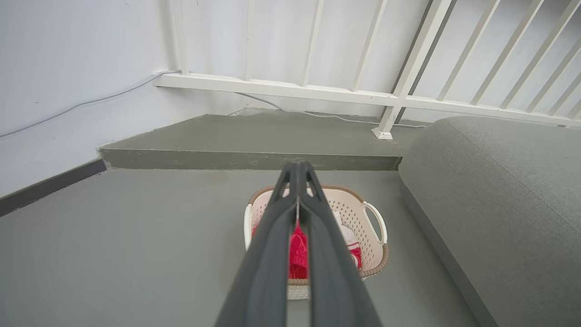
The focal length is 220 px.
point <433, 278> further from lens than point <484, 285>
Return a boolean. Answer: True
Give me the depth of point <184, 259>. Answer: 0.495 meters.
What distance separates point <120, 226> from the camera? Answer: 0.531 meters.
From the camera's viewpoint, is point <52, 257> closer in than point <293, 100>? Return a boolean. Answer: True
